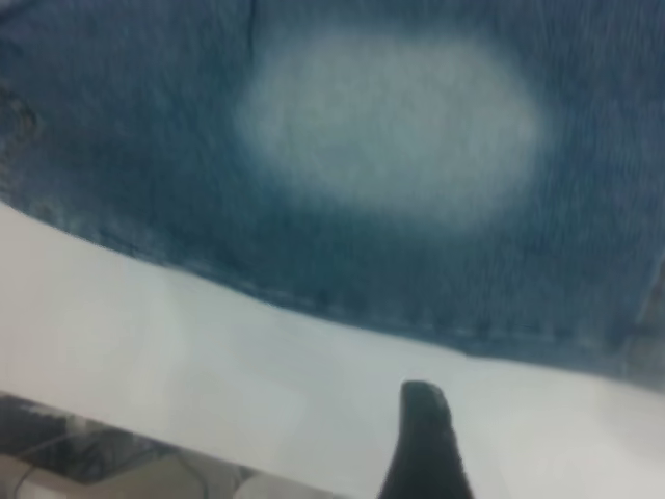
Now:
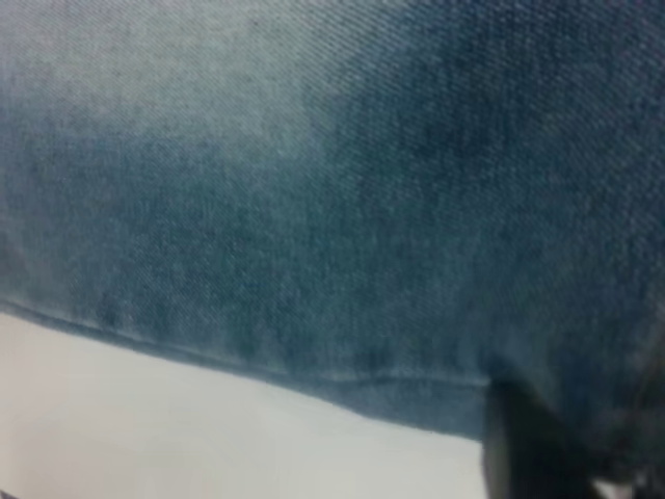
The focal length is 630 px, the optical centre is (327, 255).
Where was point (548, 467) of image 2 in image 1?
on the gripper
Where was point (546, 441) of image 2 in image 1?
on the gripper
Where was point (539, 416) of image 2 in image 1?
on the gripper
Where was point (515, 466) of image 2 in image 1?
on the gripper
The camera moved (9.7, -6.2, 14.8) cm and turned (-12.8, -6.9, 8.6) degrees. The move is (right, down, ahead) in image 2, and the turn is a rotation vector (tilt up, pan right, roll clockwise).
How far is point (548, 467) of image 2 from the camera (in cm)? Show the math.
In image 1: it moves with the camera, so can't triangulate
Estimated depth: about 9.2 cm
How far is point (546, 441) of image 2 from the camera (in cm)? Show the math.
In image 1: it moves with the camera, so can't triangulate
Estimated depth: about 9.9 cm
